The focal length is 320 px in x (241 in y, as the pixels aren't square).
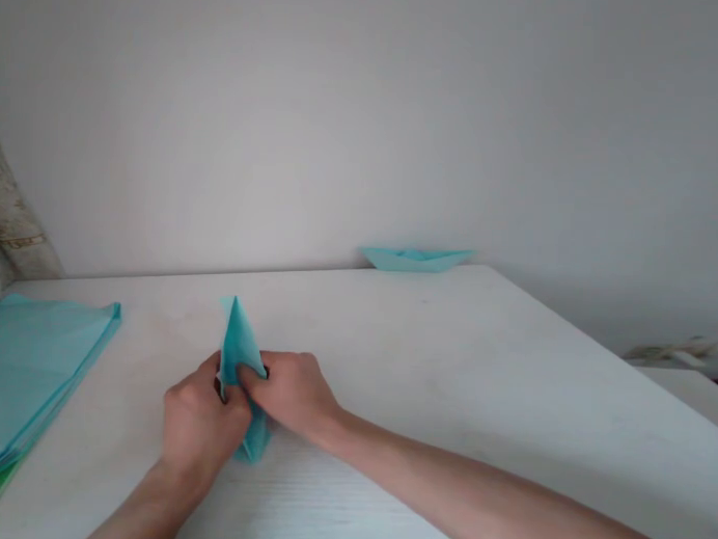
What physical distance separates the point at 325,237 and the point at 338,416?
0.405 metres

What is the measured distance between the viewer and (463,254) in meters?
0.708

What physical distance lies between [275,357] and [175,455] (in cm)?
13.4

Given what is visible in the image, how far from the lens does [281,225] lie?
0.584 metres

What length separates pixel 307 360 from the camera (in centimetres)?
32.6

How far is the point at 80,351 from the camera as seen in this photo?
33.0 cm

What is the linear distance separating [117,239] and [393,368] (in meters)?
0.540

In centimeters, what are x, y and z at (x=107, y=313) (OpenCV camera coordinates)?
(-36.6, 9.2, 39.6)

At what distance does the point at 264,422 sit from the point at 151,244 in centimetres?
43.8

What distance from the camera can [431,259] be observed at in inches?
26.80

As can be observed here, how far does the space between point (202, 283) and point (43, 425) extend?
0.336 m

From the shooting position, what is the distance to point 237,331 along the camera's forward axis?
1.023 feet

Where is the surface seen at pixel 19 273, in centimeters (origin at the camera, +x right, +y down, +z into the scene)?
(-61.0, 1.5, 42.4)

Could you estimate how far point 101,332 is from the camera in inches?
14.40

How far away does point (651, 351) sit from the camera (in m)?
1.352

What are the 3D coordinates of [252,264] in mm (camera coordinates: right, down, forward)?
(-188, -10, 572)

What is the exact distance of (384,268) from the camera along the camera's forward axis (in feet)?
2.152
